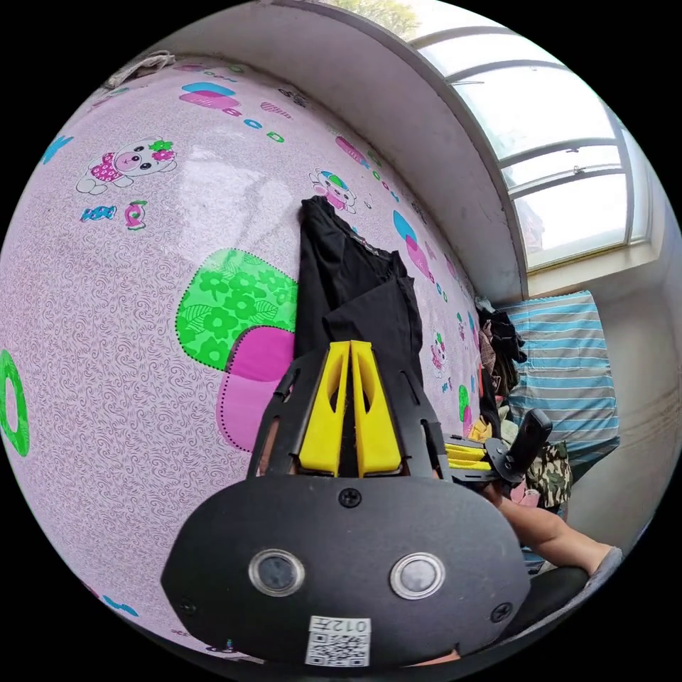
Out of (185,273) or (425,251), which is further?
(425,251)

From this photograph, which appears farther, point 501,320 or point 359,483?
point 501,320

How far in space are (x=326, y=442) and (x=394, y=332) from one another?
32.3 centimetres

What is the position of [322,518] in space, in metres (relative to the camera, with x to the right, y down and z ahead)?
(-0.006, 0.046, 0.041)

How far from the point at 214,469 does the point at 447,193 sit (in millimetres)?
1359

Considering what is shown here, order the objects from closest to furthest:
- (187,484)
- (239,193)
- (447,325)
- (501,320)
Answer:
(187,484)
(239,193)
(447,325)
(501,320)

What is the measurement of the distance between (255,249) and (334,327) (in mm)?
143

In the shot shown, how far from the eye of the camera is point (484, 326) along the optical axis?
1171 mm

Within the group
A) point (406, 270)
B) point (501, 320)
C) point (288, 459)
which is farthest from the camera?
point (501, 320)

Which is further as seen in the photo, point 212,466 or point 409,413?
point 212,466

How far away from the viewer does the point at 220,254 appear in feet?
0.600

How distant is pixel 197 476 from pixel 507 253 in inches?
69.98

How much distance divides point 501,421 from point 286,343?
1.430 meters

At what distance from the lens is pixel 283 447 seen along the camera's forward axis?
6.5cm

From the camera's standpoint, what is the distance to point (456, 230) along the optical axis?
3.385 feet

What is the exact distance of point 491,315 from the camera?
119.3 centimetres

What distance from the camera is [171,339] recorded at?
0.139m

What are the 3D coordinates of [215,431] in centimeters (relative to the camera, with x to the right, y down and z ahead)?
(-11.6, 7.8, 15.0)

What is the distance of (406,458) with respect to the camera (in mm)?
62

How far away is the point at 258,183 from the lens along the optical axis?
230 mm

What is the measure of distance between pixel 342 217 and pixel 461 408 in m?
0.704

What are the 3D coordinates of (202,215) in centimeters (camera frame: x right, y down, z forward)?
(-16.6, -15.3, 16.9)

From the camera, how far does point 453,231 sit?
104.6cm
